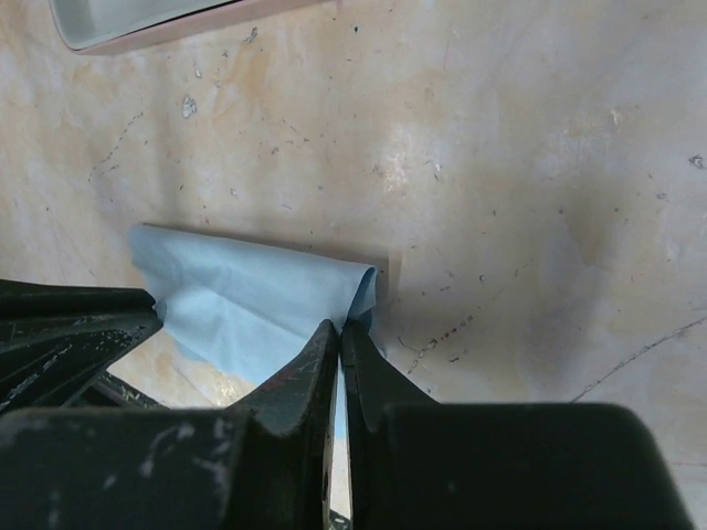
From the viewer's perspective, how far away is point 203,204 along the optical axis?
0.181 meters

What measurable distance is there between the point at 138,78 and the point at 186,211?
0.194 ft

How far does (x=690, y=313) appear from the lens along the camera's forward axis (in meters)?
0.096

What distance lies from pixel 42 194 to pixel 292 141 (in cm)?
21.1

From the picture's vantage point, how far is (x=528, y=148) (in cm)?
10.6

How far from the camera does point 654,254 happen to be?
97 millimetres

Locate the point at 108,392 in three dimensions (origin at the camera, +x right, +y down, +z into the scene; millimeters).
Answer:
(-177, 90, 310)

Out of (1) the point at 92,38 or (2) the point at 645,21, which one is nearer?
(2) the point at 645,21

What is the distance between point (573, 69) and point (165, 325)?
0.192m

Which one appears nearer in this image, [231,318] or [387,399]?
[387,399]

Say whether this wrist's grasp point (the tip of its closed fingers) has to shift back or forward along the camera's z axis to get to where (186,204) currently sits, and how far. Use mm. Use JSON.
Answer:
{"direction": "forward", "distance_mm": 39}

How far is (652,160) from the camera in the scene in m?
0.092

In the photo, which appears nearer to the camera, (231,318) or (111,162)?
(231,318)

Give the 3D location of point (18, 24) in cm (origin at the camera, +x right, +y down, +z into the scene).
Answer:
(-17.7, -12.9, 22.7)

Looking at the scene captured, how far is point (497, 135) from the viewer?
10.9cm

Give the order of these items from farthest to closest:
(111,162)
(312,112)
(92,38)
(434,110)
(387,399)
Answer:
(111,162), (92,38), (312,112), (434,110), (387,399)

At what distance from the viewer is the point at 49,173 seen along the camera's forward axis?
25.4cm

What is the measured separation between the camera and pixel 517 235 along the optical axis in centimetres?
11.3

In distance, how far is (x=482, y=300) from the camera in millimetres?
123

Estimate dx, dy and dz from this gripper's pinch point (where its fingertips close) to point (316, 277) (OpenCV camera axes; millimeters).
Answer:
(-9, -17, 2)

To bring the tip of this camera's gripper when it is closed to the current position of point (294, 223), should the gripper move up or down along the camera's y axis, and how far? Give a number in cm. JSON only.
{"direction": "up", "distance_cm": 3.6}

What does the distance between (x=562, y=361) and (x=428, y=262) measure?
4.5 cm

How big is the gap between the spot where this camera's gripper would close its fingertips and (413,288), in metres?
0.030

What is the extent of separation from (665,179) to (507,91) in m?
0.040

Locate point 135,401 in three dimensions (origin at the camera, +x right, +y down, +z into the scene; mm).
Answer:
(-145, 88, 286)

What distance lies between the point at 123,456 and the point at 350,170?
0.115 m

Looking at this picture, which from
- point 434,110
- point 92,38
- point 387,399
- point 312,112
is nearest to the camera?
point 387,399
